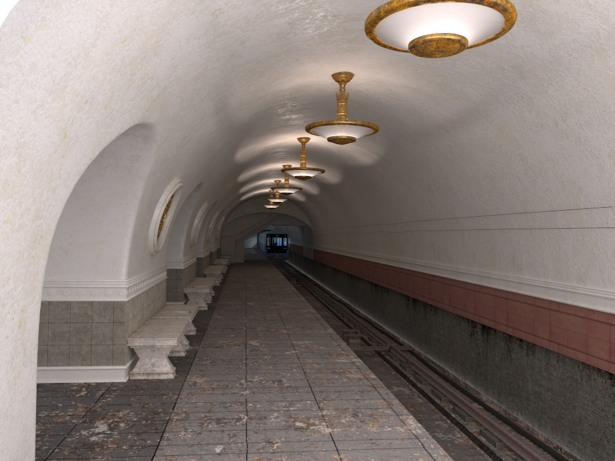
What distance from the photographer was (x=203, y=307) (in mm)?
12573

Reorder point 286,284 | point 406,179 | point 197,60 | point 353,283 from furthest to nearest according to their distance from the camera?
point 353,283 > point 286,284 > point 406,179 > point 197,60

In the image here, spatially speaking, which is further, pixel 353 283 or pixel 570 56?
pixel 353 283

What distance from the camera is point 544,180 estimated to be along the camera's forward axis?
6.84 meters

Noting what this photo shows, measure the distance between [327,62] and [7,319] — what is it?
4845 mm

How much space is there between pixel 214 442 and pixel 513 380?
5.61m

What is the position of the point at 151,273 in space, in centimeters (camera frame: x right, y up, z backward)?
(-238, -66, -813)

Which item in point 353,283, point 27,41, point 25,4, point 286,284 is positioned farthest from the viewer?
point 353,283

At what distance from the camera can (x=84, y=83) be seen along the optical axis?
324 centimetres

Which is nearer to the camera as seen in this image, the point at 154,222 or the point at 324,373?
the point at 324,373

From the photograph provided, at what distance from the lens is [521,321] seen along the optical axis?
8.03m

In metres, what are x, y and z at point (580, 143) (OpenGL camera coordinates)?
(2.98, 0.95, -5.81)

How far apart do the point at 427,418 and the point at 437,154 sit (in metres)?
4.42

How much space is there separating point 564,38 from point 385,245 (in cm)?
1112

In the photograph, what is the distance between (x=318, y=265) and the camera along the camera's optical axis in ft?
102

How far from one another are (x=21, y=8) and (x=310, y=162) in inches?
536

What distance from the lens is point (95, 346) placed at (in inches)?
253

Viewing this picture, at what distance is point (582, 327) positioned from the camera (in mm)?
6594

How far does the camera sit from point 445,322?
1133 centimetres

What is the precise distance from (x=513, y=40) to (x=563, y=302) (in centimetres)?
355

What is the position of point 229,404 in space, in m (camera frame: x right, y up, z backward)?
(-0.83, -1.85, -5.65)

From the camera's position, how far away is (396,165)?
449 inches

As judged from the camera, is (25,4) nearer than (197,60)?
Yes
